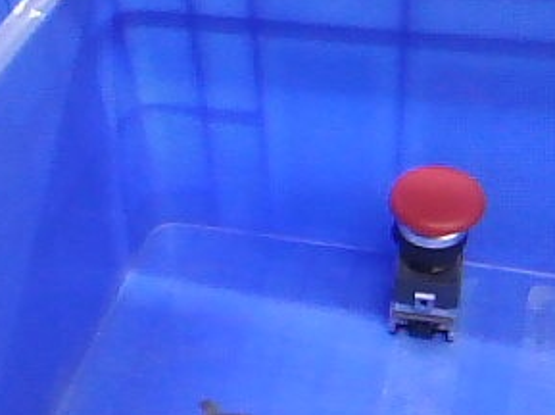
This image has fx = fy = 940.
Would you mind estimating how wide the red button is?
[A] 11 millimeters
[B] 24 millimeters
[C] 16 millimeters
[D] 36 millimeters
D

What's the camera depth reading for the red button?
[A] 367 millimeters
[B] 791 millimeters
[C] 171 millimeters
A

